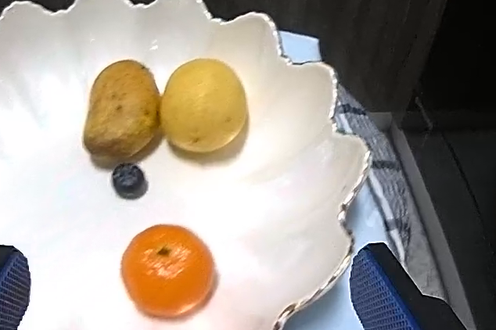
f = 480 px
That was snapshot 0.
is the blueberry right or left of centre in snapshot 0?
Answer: Left.
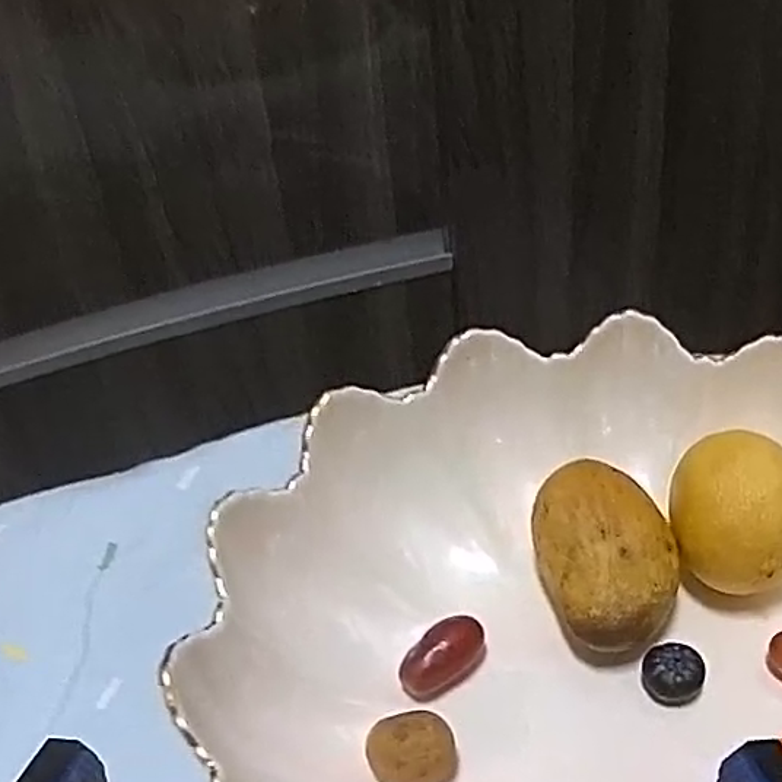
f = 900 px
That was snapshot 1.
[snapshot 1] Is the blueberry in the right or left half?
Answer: Right.
